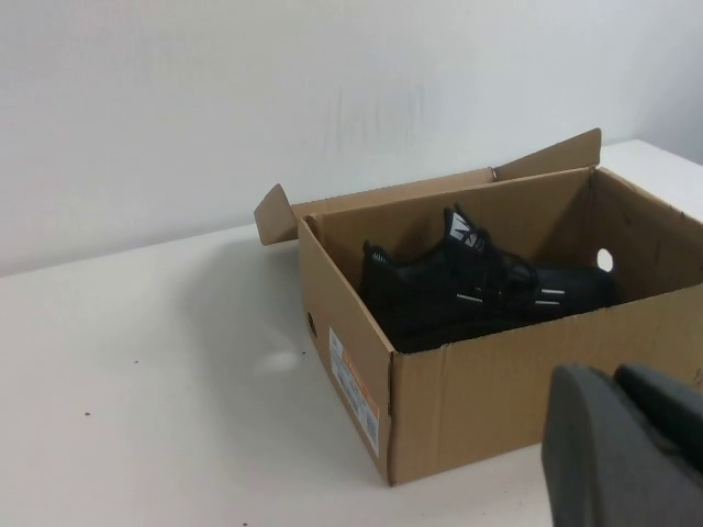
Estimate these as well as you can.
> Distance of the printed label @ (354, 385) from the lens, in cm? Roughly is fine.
51 cm
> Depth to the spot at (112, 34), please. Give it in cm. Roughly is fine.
66 cm
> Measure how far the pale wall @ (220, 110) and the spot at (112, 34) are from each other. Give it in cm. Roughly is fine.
13 cm
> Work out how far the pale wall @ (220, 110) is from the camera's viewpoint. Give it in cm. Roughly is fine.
75 cm
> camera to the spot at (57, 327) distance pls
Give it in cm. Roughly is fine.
67 cm
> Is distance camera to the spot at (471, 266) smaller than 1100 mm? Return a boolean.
true
